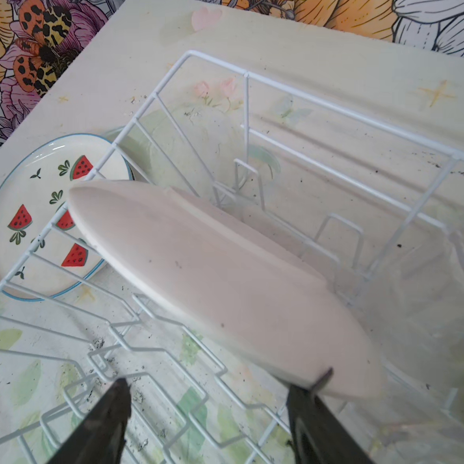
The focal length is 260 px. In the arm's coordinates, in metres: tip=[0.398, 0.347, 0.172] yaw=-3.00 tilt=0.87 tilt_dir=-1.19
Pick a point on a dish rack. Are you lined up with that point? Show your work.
Dish rack: pixel (366, 420)
Going straight down, the gripper lands at: (253, 368)
Gap right in the picture ≈ 0.084 m
Gap up in the picture ≈ -0.034 m
Picture right, in the arm's axes = (cos(yaw), sin(yaw)) = (cos(-3.00), sin(-3.00)) = (-0.990, -0.141)
Picture up, in the arm's axes = (-sin(yaw), cos(yaw)) = (0.141, -0.990)
Move = gap right × picture right + gap up × picture up = 0.084 × (-0.990, -0.141) + (-0.034) × (0.141, -0.990) = (-0.088, 0.022) m
New position = tip + move = (0.398, 0.347) + (-0.088, 0.022) = (0.310, 0.369) m
Length of the move = √((-0.088)² + 0.022²) = 0.091 m
Lined up (within 0.02 m)? 0.091 ≥ 0.02, so no
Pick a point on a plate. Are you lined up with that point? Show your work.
Plate: pixel (30, 197)
Going straight down, the gripper lands at: (253, 368)
Gap right in the picture ≈ -0.278 m
Gap up in the picture ≈ 0.195 m
Picture right, in the arm's axes = (cos(yaw), sin(yaw)) = (cos(-3.00), sin(-3.00)) = (-0.990, -0.141)
Picture up, in the arm's axes = (-sin(yaw), cos(yaw)) = (0.141, -0.990)
Move = gap right × picture right + gap up × picture up = -0.278 × (-0.990, -0.141) + 0.195 × (0.141, -0.990) = (0.303, -0.154) m
New position = tip + move = (0.398, 0.347) + (0.303, -0.154) = (0.701, 0.193) m
Length of the move = √(0.303² + (-0.154)²) = 0.340 m
Lined up (within 0.02 m)? 0.340 ≥ 0.02, so no
